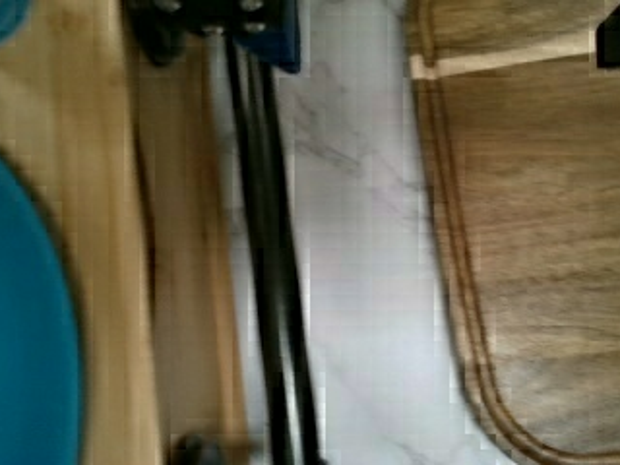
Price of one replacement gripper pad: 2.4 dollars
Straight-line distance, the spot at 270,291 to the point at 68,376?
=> roughly 0.086 metres
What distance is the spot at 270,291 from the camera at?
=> Maybe 0.254 metres.
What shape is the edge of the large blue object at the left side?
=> Curved, like part of a circle
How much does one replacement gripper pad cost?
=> 2.4 dollars
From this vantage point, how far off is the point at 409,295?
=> Roughly 0.333 metres.
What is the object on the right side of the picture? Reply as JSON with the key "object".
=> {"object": "wooden board"}
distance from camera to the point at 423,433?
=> Depth: 0.323 metres.
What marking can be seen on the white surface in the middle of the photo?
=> It has faint grey veins like marble.
